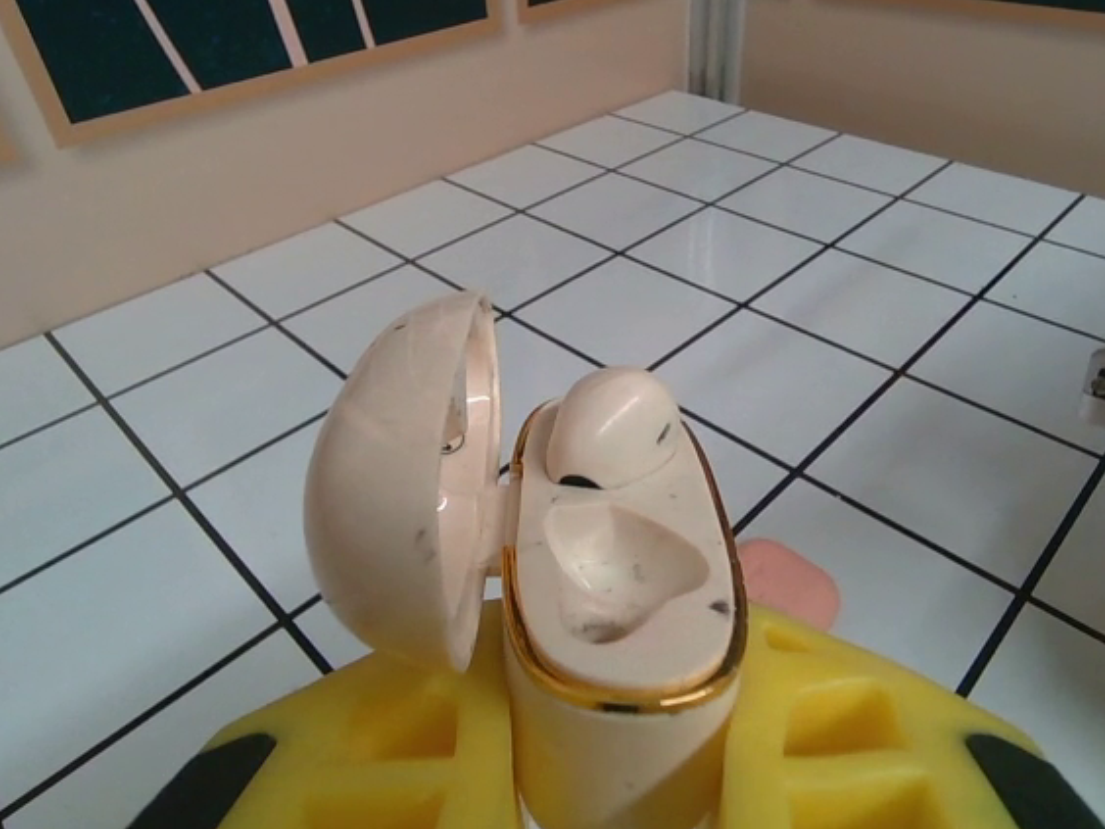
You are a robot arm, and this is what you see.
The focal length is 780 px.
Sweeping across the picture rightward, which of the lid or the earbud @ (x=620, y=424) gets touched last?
The earbud

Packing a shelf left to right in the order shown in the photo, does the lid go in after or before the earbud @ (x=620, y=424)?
Before

